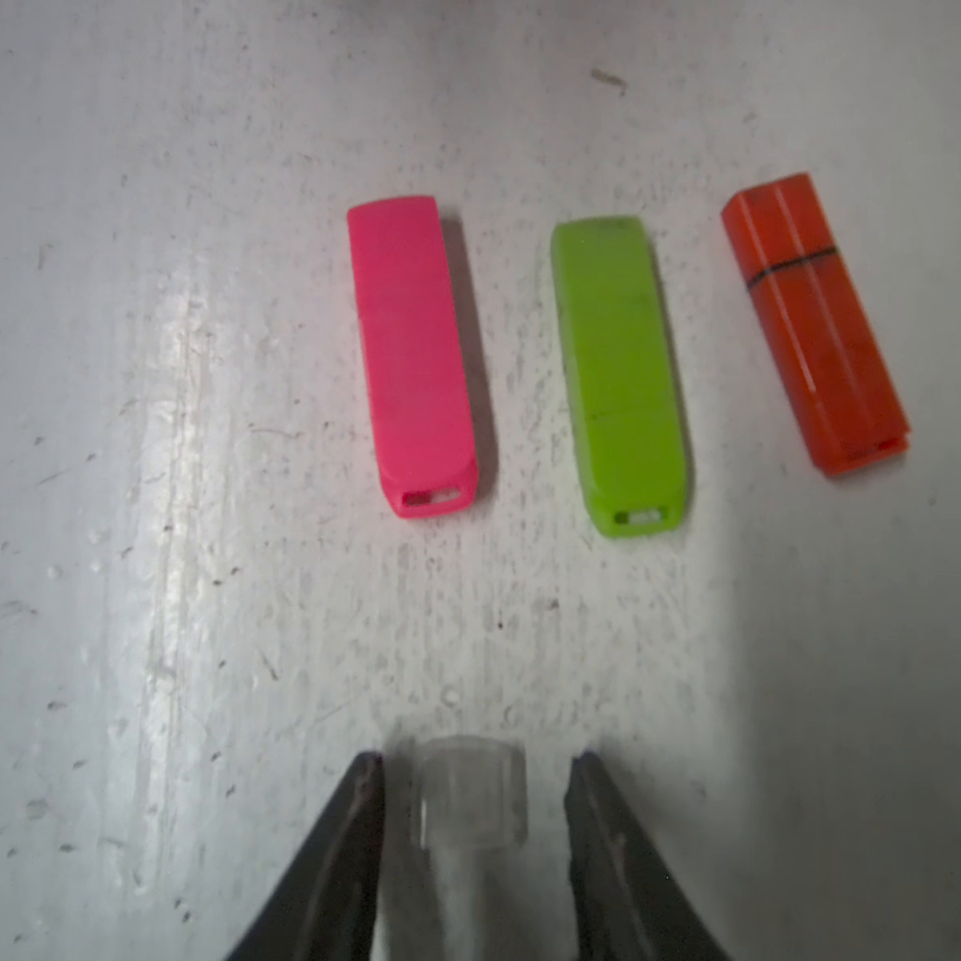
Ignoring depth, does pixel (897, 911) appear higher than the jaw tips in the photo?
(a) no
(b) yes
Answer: a
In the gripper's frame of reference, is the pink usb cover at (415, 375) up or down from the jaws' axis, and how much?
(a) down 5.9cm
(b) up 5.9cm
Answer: b
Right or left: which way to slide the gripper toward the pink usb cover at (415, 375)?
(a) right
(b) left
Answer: b
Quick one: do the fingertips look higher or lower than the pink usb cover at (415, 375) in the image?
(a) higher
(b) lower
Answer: b
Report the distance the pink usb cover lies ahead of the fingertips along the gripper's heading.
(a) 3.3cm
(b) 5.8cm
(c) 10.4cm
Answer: a
